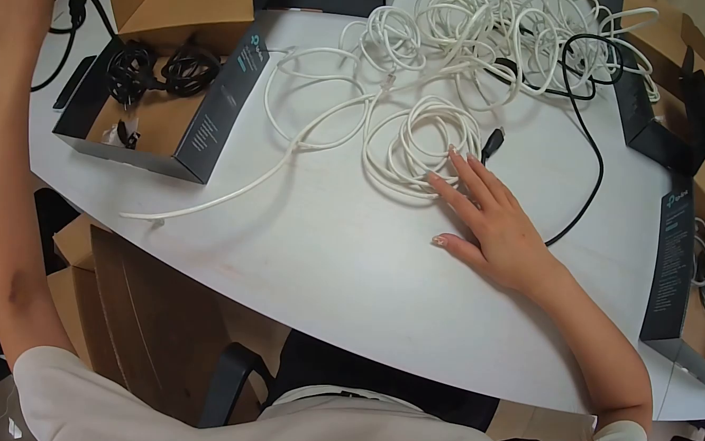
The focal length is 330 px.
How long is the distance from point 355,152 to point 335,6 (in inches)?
13.74

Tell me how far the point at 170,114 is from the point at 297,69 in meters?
0.215

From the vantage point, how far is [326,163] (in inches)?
15.09

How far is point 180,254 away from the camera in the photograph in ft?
1.154

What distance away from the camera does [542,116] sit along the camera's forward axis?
1.274ft

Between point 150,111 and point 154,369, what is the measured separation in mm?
528

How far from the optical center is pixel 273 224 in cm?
36.3

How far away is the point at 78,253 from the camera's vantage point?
612 mm

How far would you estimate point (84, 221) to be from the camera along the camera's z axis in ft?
1.922

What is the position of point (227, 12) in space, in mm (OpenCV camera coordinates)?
(-189, -326, 401)

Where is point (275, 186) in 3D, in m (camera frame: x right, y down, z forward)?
(-0.091, -0.040, 0.376)

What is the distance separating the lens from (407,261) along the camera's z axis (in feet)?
1.097

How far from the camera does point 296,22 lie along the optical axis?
472mm

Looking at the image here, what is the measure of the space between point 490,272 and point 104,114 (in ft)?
2.139

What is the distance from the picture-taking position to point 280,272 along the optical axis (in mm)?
339

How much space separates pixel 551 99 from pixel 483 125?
13.9 centimetres

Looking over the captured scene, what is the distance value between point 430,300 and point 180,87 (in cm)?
47.6

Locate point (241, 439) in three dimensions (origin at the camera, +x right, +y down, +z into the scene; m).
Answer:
(-0.075, 0.157, 0.182)
